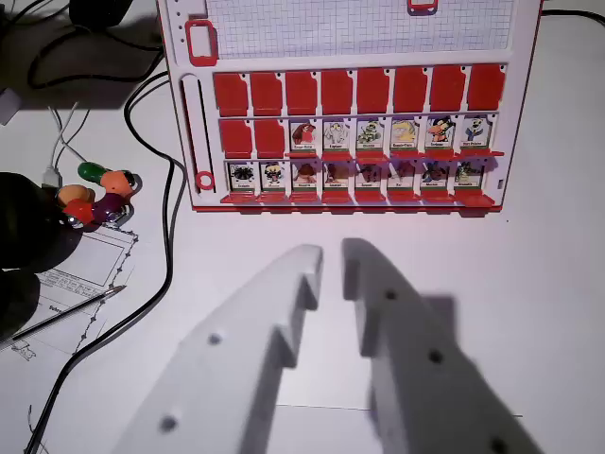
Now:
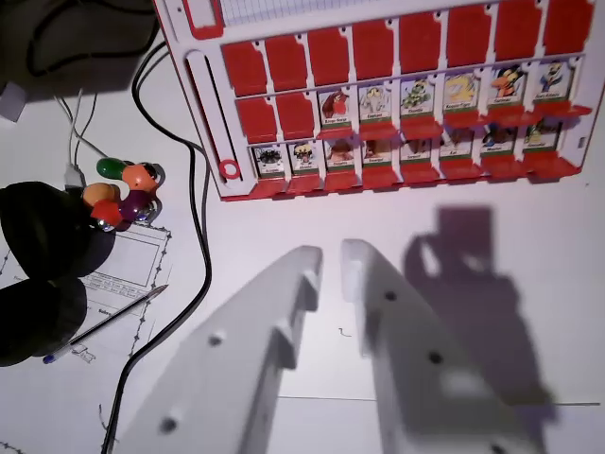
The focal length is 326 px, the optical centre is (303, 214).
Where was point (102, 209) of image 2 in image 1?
[75, 207]
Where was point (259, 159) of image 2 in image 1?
[233, 174]
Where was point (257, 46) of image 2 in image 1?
[243, 78]
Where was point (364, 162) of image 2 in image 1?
[325, 185]
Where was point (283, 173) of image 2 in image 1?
[253, 189]
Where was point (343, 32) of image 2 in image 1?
[314, 75]
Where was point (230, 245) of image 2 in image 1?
[194, 251]
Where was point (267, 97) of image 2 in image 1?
[247, 120]
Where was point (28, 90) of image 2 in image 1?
[24, 99]
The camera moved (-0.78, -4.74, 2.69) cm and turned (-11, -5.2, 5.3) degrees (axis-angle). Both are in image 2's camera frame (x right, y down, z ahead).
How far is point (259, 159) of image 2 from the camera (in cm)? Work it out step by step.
Match in image 1: (233, 174)
Lens distortion: small
Corrected for the turn = (233, 174) rotated by (11, 5.2, -5.3) degrees = (255, 115)
Shift in y = 115 - 159 = -44 px
Pixels from centre = 115 - 214 = -99 px
Depth = (focal length · move down - pixels from centre · move ahead) / shift = (326 · (-4.74) - (-99) · 2.69) / (-44) = (-1545.24 - (-266.31)) / (-44) = -1278.93 / (-44) = 29.1 cm
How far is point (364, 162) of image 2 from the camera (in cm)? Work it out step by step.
Match in image 1: (325, 185)
Lens distortion: small
Corrected for the turn = (325, 185) rotated by (11, 5.2, -5.3) degrees = (351, 116)
Shift in y = 116 - 162 = -46 px
Pixels from centre = 116 - 214 = -98 px
Depth = (focal length · move down - pixels from centre · move ahead) / shift = (326 · (-4.74) - (-98) · 2.69) / (-46) = (-1545.24 - (-263.62)) / (-46) = -1281.62 / (-46) = 27.9 cm
